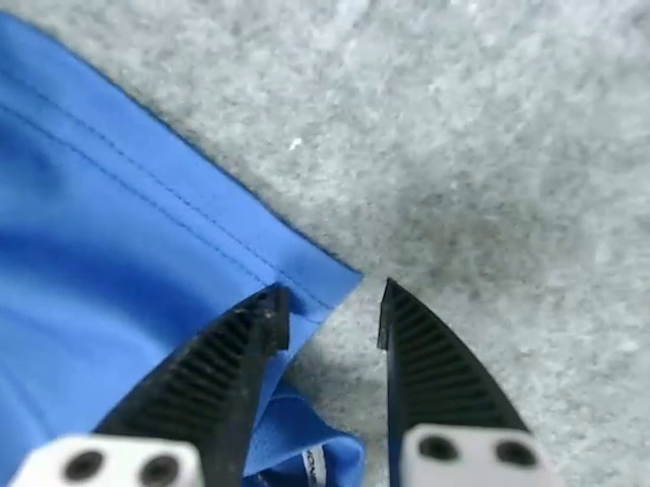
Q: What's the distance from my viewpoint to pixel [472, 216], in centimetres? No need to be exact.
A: About 11 centimetres.
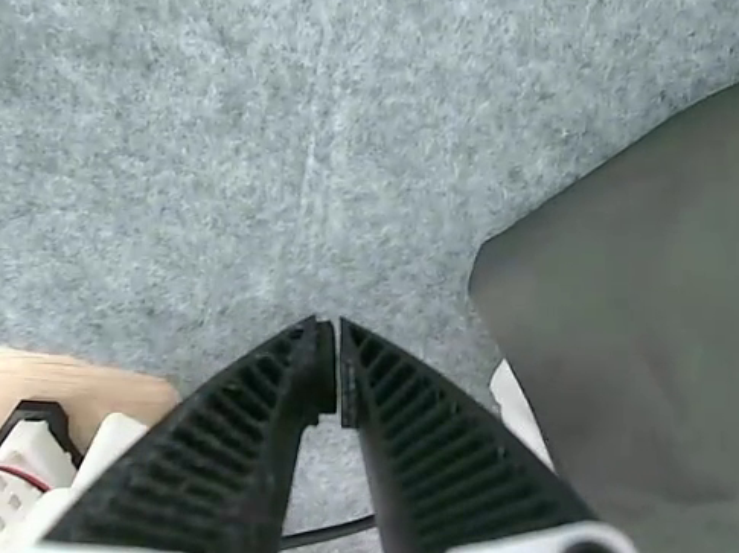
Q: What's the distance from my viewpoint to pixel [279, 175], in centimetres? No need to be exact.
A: About 24 centimetres.
